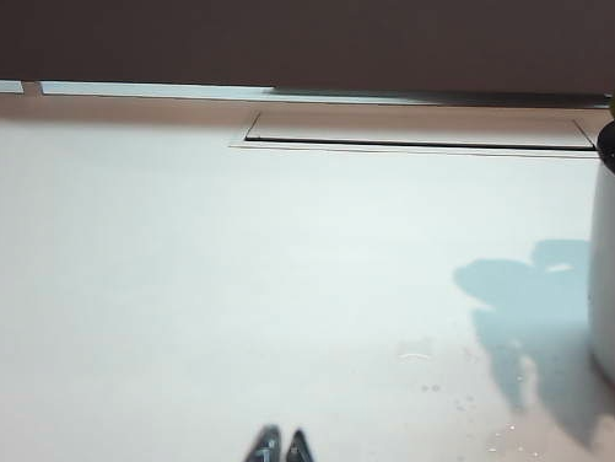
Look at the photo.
Q1. What's the depth of point column 429, row 284 in this frame? In m, please. Use a full sentence.
A1. Point column 429, row 284 has a depth from the camera of 0.379 m.

Q2. Point column 176, row 183 and point column 34, row 451: which of them is farther from the lens? Use a full sentence.
A2. From the camera's viewpoint, the farther of point column 176, row 183 and point column 34, row 451 is point column 176, row 183.

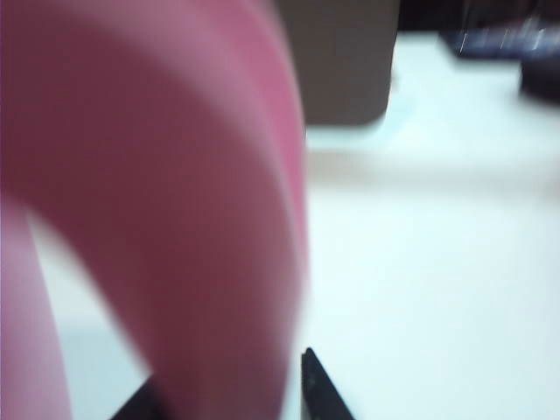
Q3. What's the depth of point column 308, row 318 in this frame? In m, please. Use a full sentence.
A3. Point column 308, row 318 has a depth from the camera of 0.252 m.

Q4. Point column 408, row 30 and point column 361, row 165: which of them is farther from the lens? Use a full sentence.
A4. From the camera's viewpoint, the farther of point column 408, row 30 and point column 361, row 165 is point column 408, row 30.

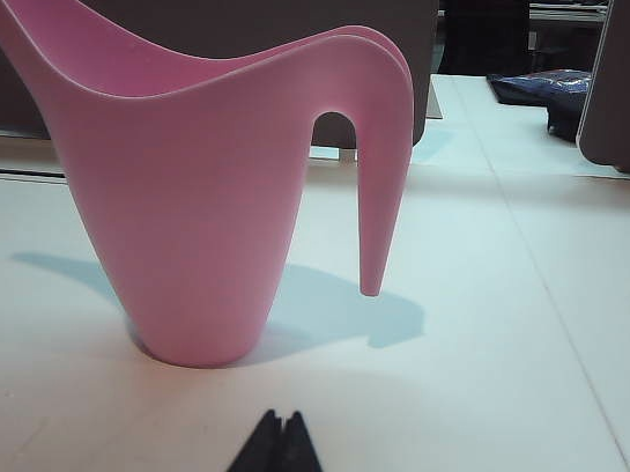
Q5. What's the depth of point column 592, row 170 in this frame? In m, please. Use a full sentence.
A5. Point column 592, row 170 has a depth from the camera of 0.721 m.

Q6. Point column 256, row 459 and point column 331, row 318: which of them is farther from the lens? Use a full sentence.
A6. From the camera's viewpoint, the farther of point column 256, row 459 and point column 331, row 318 is point column 331, row 318.

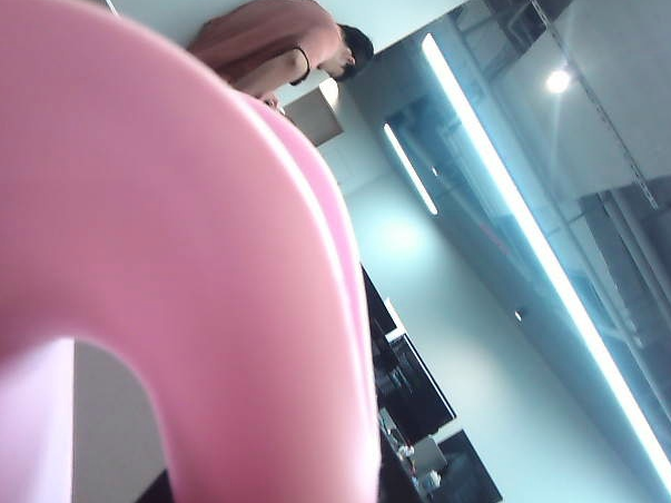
Q7. What's the depth of point column 406, row 457 in this frame? In m, please. Use a full sentence.
A7. Point column 406, row 457 has a depth from the camera of 3.515 m.

Q8. Point column 474, row 109 and point column 254, row 400: which of them is farther from the lens? Use a full sentence.
A8. From the camera's viewpoint, the farther of point column 474, row 109 and point column 254, row 400 is point column 474, row 109.

